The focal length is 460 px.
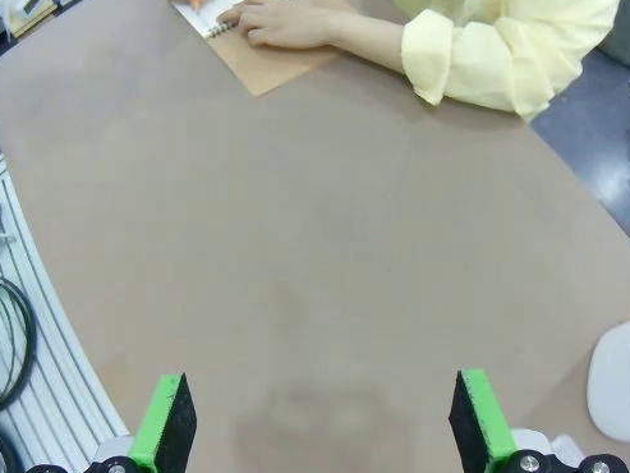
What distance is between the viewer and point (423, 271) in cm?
47.9

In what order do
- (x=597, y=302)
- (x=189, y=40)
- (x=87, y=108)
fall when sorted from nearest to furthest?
(x=597, y=302) < (x=87, y=108) < (x=189, y=40)

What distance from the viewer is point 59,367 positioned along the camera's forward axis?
575mm

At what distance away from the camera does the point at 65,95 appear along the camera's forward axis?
0.58 metres

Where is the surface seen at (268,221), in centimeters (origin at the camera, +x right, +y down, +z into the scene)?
(-5.0, -1.6, 50.2)

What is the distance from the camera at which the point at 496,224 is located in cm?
49.9

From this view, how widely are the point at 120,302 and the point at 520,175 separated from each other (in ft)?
1.58

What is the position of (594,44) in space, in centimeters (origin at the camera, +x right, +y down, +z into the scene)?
(35.9, -25.3, 48.9)

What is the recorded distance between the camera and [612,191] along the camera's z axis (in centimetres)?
152.5

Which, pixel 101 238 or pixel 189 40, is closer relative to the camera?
pixel 101 238

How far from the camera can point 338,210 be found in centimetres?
50.6

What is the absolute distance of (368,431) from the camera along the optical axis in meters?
0.42

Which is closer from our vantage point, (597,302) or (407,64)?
(597,302)

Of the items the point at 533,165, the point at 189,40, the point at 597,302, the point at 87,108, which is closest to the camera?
the point at 597,302

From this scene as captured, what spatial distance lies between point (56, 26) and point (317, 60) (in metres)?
0.46

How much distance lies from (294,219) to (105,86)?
0.34 meters

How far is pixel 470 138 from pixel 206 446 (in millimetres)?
459

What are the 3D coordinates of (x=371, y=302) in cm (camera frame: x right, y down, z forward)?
(5.7, 6.7, 46.8)

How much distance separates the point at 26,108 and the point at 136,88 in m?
0.18

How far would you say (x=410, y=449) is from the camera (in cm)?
41.1

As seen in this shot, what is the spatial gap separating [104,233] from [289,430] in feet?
0.98

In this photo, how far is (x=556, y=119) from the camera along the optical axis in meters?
1.64

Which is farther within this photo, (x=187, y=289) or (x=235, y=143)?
(x=235, y=143)
